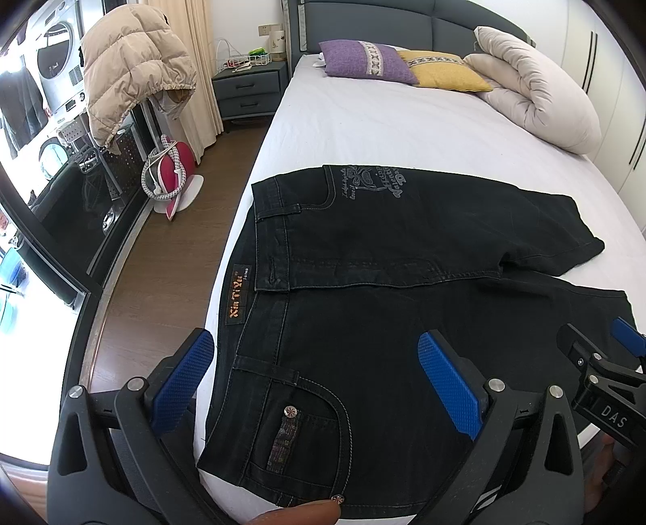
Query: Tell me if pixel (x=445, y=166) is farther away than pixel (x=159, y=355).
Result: no
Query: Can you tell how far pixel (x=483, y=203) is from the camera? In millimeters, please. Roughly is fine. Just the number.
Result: 358
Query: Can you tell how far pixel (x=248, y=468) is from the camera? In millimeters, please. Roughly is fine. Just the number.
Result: 143
